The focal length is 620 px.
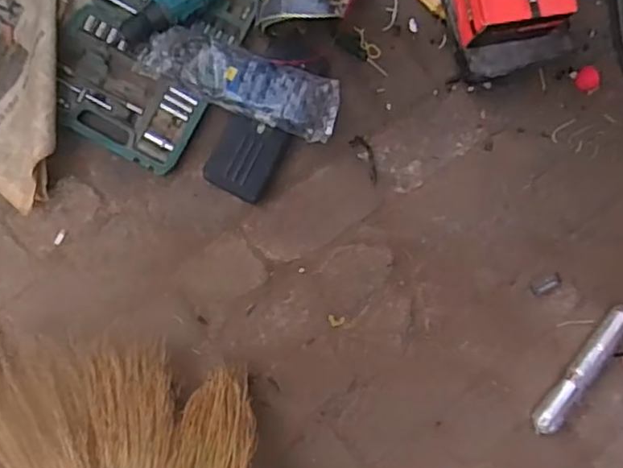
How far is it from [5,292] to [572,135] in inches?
39.46

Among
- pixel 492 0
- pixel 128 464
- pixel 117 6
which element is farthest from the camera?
pixel 117 6

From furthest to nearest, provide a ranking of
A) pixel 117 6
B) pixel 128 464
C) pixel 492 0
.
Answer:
pixel 117 6 → pixel 492 0 → pixel 128 464

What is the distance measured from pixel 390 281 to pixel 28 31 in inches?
27.72

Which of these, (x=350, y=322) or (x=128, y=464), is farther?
(x=350, y=322)

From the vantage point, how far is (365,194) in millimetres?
1073

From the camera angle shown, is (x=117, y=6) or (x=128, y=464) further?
(x=117, y=6)

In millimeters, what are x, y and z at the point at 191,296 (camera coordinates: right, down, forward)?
(-201, 106, 1029)

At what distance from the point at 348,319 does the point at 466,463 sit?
33.3 centimetres

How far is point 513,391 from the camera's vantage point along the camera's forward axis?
3.555 ft

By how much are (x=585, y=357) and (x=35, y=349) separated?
897 mm

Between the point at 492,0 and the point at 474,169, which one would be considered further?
the point at 474,169

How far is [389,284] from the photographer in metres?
1.07

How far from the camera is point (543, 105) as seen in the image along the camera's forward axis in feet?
3.67

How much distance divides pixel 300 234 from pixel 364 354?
0.766ft

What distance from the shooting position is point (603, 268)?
1111 mm

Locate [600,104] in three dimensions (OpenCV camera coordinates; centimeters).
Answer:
(51.2, -22.8, 112.0)

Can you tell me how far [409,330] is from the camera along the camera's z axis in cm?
107.0

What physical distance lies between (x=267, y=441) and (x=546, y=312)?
1.777 ft

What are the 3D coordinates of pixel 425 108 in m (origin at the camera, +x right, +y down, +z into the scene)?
(0.198, -0.217, 1.097)

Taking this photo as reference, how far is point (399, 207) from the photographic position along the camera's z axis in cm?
107.8

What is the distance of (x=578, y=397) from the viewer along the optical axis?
1.06m

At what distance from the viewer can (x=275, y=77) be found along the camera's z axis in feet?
3.25
